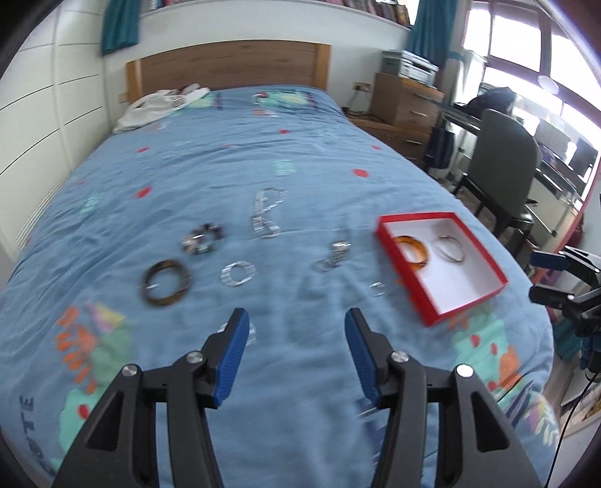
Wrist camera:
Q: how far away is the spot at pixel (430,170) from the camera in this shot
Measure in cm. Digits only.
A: 176.6
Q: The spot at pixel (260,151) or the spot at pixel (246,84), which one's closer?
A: spot at pixel (260,151)
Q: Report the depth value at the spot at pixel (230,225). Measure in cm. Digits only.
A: 37.8
